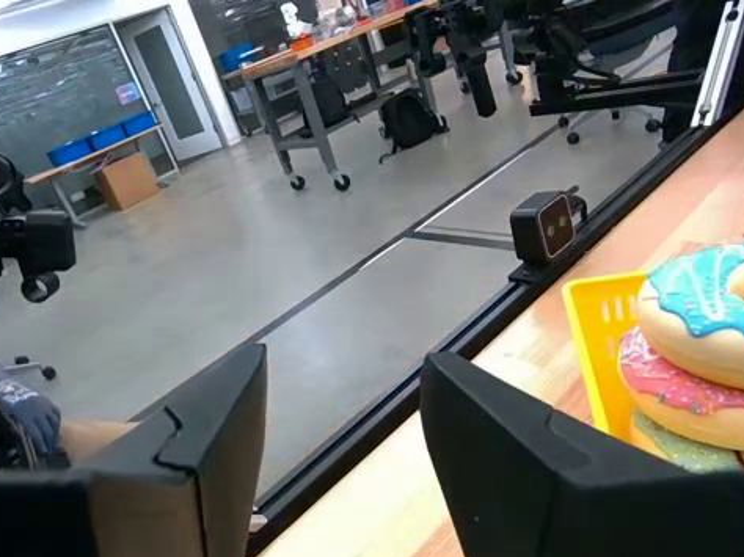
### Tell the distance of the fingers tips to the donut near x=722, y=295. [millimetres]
Around 182 millimetres to the donut near x=722, y=295.

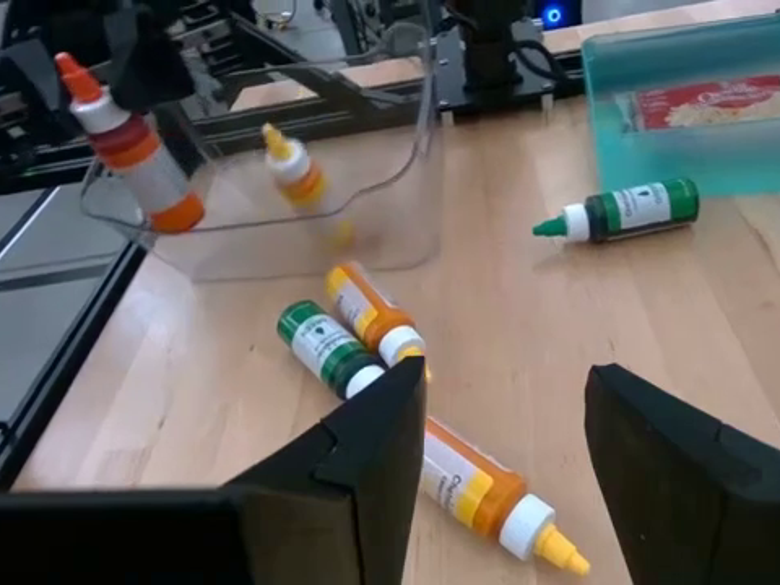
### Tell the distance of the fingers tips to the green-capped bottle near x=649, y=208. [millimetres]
Around 305 millimetres to the green-capped bottle near x=649, y=208.

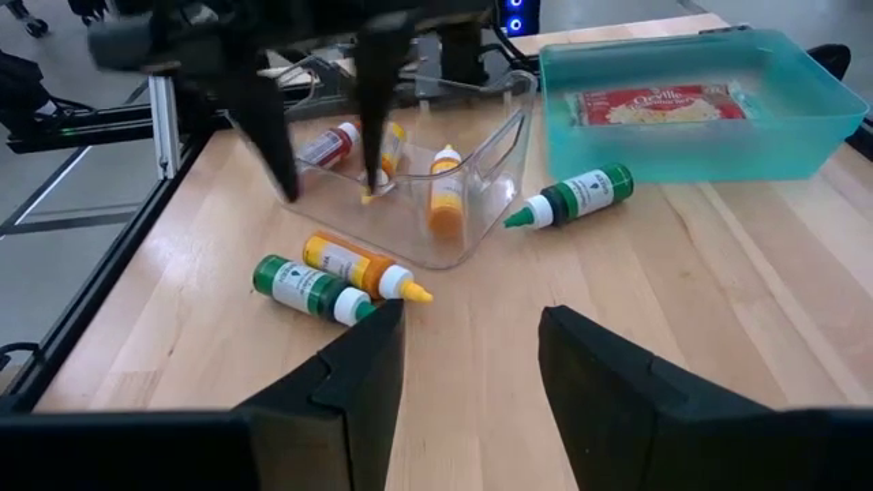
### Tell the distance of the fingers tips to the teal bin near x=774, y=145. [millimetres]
Around 402 millimetres to the teal bin near x=774, y=145.

